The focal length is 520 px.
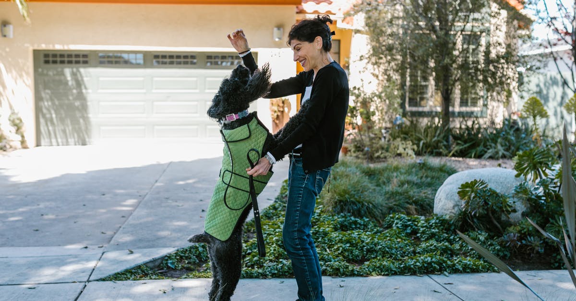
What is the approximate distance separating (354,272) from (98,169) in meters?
6.22

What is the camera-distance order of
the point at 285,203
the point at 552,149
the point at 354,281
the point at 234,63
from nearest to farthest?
the point at 354,281, the point at 285,203, the point at 552,149, the point at 234,63

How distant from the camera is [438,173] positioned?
26.2 ft

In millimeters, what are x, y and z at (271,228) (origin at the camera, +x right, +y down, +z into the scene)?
(-170, 796, 5352)

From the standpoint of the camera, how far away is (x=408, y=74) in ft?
37.2

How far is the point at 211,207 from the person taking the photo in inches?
122

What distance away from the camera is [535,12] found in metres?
8.88

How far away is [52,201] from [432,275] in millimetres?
4878

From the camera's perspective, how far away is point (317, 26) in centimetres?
307

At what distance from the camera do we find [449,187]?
5688 millimetres

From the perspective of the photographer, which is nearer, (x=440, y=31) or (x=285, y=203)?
(x=285, y=203)

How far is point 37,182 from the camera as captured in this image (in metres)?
7.82

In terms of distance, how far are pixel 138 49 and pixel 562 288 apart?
10.2m

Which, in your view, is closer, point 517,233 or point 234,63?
point 517,233

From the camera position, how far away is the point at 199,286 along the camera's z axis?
3812mm

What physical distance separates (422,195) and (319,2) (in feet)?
23.0

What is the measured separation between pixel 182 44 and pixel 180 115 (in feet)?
5.39

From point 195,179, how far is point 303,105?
5315mm

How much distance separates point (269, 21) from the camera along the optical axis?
11875mm

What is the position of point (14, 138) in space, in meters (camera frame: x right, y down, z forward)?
(-5.88, -0.27, 11.24)

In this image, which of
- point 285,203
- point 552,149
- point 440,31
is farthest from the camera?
point 440,31

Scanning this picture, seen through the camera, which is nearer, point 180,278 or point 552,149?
point 180,278

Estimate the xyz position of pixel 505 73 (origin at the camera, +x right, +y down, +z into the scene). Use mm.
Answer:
(4394, -1563, 10570)
